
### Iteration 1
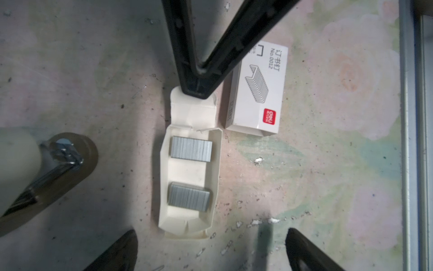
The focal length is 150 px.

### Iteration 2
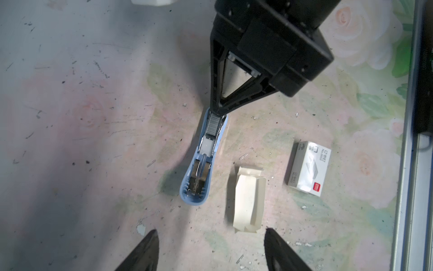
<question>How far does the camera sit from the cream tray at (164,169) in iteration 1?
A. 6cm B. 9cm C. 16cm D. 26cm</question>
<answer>B. 9cm</answer>
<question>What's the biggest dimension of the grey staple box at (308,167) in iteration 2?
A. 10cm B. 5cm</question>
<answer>B. 5cm</answer>
